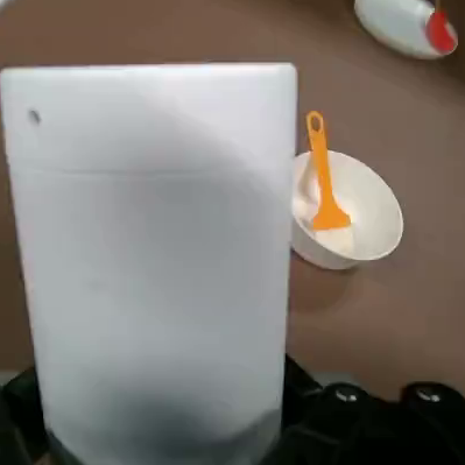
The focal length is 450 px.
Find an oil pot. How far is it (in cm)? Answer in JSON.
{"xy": [149, 254], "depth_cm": 7.4}
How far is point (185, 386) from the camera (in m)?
0.083
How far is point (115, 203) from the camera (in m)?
0.072
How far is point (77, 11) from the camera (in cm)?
53.8
